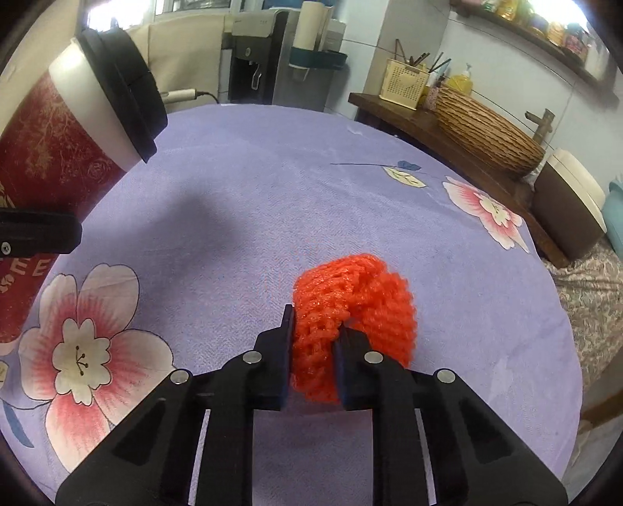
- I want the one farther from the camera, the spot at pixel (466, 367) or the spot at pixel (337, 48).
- The spot at pixel (337, 48), it's more distant.
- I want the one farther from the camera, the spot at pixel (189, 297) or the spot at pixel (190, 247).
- The spot at pixel (190, 247), it's more distant.
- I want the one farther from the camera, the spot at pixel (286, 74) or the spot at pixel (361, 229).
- The spot at pixel (286, 74), it's more distant.
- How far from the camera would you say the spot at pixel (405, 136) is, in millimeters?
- Close to 596 millimeters.
